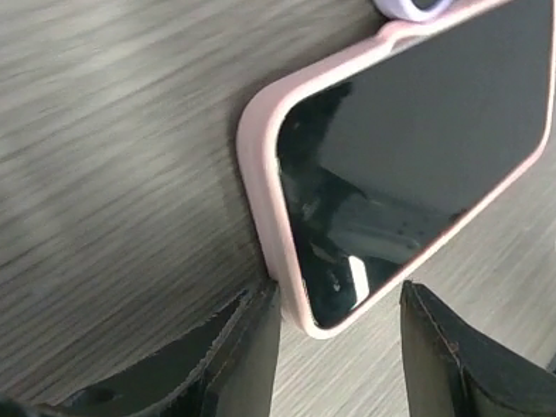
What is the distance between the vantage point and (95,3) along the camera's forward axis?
108mm

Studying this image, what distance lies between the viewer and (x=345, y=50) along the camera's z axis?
0.489ft

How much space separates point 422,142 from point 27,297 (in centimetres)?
11.6

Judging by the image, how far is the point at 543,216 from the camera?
11.01 inches

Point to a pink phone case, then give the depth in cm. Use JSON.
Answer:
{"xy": [259, 171], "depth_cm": 13.3}

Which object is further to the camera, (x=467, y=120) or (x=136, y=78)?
(x=467, y=120)

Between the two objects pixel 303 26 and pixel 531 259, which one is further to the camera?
pixel 531 259

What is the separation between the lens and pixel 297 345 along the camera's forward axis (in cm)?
17.1

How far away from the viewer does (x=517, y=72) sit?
0.653ft

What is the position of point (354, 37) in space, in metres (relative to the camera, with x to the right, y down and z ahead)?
(0.021, -0.048, 0.154)

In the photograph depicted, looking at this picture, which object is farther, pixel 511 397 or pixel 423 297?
pixel 423 297

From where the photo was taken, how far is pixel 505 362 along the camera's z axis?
8.2 centimetres

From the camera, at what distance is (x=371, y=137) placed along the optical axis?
15.4 centimetres

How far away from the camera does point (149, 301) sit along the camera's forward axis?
13.2cm

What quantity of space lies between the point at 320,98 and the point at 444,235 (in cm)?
8.5

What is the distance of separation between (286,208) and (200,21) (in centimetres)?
4.7

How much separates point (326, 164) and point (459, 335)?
0.063 meters

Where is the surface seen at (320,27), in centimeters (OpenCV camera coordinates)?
(1.1, -4.7, 14.5)
